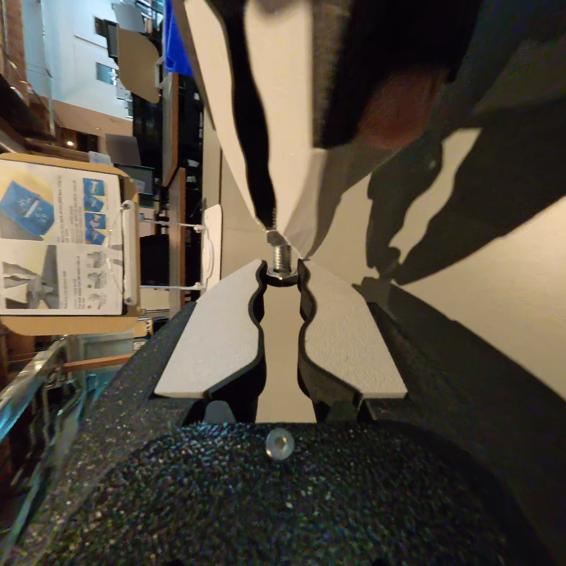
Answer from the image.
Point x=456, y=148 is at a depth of 0.12 meters.
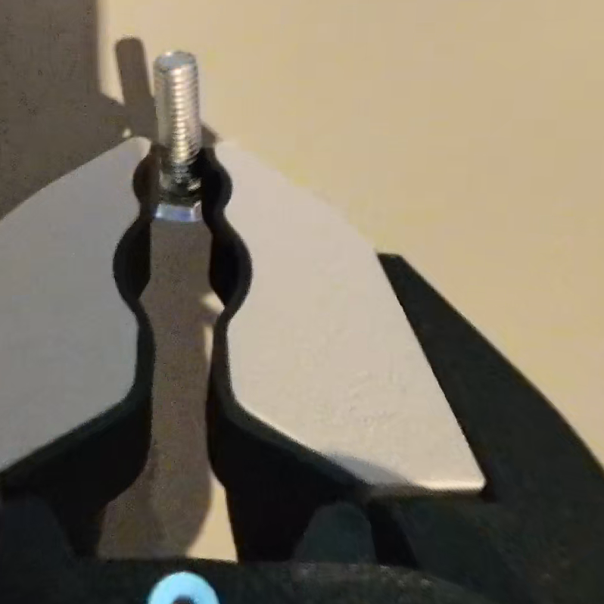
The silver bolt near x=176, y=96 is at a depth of 0.12 meters.
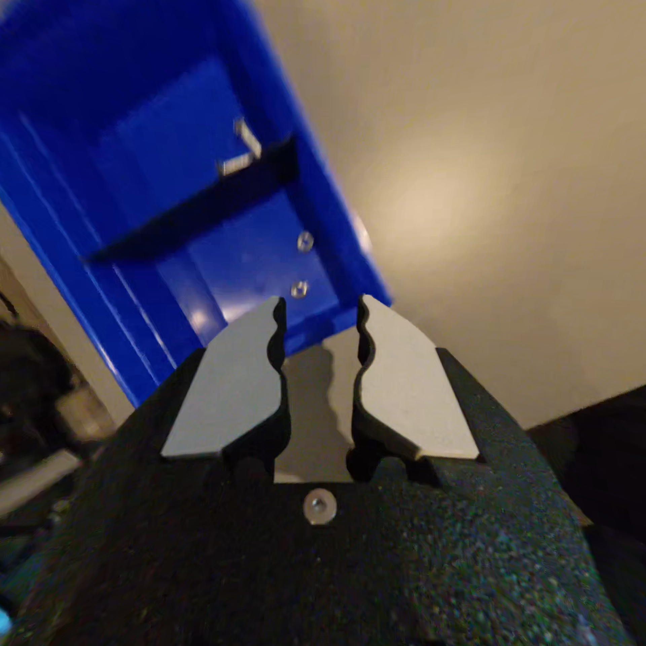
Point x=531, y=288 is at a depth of 0.27 meters.
